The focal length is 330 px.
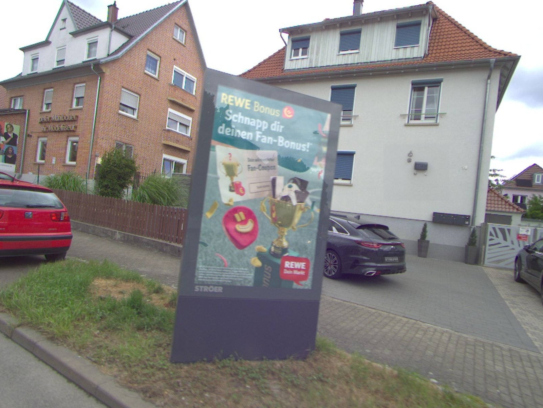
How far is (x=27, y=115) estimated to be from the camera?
76.1 feet

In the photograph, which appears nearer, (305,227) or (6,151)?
(305,227)

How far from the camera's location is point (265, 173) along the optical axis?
3.16 m

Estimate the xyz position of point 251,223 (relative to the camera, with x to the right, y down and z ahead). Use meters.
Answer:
(-0.18, 0.17, 3.10)

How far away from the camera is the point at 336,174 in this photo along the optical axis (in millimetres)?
3349

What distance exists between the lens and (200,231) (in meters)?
2.92

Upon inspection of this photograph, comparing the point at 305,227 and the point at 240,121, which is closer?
the point at 240,121

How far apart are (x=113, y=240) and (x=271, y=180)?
24.8 feet

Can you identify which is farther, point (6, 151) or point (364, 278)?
point (6, 151)

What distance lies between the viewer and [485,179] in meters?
12.2

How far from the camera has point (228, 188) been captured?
304cm

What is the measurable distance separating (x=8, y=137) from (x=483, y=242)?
1097 inches

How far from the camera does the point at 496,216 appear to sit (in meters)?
21.2

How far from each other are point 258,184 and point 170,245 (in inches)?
231

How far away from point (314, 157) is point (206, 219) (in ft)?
3.92

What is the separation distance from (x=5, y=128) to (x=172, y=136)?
409 inches

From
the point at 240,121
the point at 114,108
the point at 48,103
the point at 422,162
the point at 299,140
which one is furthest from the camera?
the point at 48,103

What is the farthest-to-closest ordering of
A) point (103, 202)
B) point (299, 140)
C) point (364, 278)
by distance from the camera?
point (103, 202) > point (364, 278) > point (299, 140)

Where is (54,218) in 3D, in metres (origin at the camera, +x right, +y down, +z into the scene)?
(-3.89, 0.25, 6.06)

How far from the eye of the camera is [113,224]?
9.68 m

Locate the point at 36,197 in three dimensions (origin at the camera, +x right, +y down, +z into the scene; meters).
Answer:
(-4.75, -0.12, 6.86)

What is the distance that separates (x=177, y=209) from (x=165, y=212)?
94cm

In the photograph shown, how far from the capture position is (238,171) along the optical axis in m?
3.06
